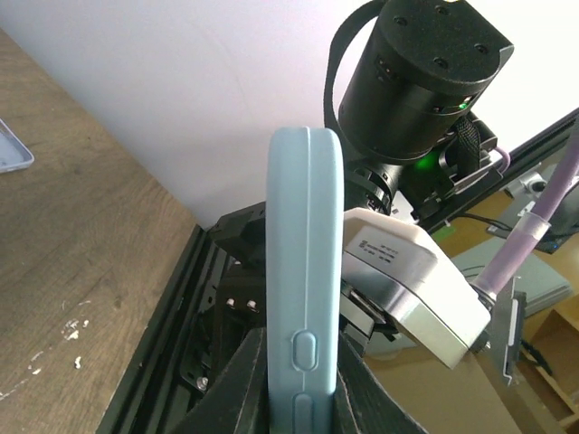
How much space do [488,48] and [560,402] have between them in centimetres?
384.4

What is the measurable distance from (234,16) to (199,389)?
1.965 ft

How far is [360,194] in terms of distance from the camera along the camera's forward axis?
0.20 meters

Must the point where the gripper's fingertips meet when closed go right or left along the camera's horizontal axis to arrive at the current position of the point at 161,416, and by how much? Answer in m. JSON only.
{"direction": "left", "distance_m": 0.139}

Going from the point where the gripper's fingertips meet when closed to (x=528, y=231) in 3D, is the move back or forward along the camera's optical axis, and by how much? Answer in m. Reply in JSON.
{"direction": "forward", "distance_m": 0.041}

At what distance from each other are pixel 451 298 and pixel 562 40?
2.643 feet

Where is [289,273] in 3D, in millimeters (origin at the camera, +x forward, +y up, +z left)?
(60, -9, 1)

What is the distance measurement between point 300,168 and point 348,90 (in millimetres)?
143

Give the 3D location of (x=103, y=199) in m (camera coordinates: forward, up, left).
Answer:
(0.508, 0.030, 0.274)

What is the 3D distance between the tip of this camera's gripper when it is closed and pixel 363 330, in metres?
0.08

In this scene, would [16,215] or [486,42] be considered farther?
[16,215]

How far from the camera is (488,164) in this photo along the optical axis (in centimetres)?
23.8

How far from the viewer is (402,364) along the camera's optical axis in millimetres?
3376

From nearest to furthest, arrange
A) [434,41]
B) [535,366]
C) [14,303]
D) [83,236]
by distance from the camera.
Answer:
[434,41], [14,303], [83,236], [535,366]

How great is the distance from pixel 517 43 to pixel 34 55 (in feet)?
2.92

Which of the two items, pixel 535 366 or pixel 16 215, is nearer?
pixel 16 215

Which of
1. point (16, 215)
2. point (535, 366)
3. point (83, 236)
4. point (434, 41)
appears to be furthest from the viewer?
point (535, 366)

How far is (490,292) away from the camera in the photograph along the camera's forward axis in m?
0.14

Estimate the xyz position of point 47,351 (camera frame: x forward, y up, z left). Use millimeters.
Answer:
(314, -118, 220)

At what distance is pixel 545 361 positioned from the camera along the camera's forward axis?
3258 mm

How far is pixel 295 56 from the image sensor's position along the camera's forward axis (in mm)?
654

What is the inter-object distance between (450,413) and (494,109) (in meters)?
2.98

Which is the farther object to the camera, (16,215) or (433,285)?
(16,215)

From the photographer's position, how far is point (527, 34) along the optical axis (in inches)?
25.81

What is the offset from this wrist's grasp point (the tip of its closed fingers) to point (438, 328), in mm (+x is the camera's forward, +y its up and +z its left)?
(15, 1, -45)

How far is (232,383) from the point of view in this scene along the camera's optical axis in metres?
0.06

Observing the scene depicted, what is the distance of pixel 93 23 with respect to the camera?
2.017ft
